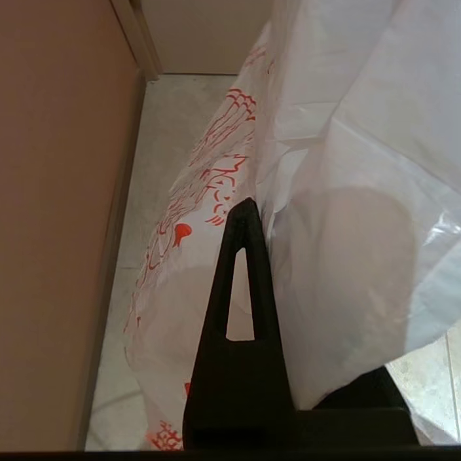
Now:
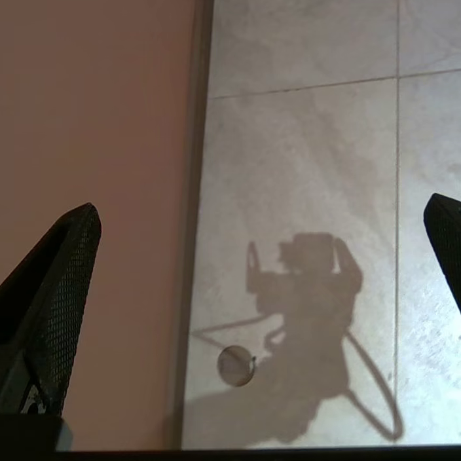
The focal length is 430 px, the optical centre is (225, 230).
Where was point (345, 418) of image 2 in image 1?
out of view
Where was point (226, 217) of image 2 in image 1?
[125, 374]
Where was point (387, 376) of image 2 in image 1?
out of view
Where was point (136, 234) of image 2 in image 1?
[43, 396]
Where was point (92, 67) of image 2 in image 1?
[27, 258]
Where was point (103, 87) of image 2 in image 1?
[33, 272]
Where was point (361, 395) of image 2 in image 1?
out of view
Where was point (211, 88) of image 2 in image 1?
[120, 255]
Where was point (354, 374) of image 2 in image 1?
out of view
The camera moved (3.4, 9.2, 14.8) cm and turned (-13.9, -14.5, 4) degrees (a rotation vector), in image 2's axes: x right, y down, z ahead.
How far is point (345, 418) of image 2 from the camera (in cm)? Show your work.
Match in image 1: out of view, so can't triangulate
Depth ≈ 59.4 cm
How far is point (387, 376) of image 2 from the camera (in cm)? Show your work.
Match in image 1: out of view, so can't triangulate
Depth ≈ 57.8 cm
